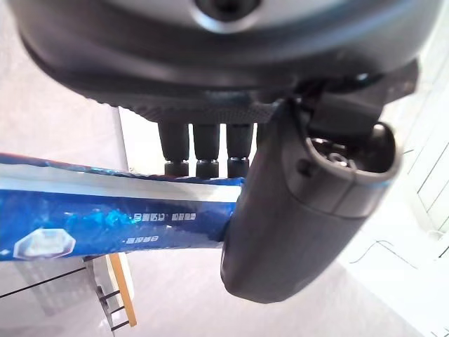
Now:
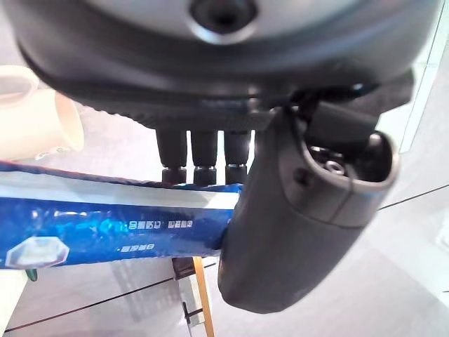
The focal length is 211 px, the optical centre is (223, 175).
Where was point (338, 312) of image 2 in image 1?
[437, 310]
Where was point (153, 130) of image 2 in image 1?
moved
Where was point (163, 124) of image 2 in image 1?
on the gripper
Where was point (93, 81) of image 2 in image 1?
on the gripper
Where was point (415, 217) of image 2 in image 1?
out of view
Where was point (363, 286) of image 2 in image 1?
out of view
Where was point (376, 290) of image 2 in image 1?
out of view
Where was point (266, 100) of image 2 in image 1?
on the gripper
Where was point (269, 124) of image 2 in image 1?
on the gripper
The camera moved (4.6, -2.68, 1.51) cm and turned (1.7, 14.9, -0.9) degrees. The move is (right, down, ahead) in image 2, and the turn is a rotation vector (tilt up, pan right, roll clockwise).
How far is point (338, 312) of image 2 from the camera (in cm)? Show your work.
In image 1: (437, 310)
Lens distortion: too large to triangulate
Depth by eye ≈ 52.0 cm
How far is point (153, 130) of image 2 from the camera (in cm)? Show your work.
In image 1: it moved, so can't triangulate
Depth by eye ≈ 5.3 cm
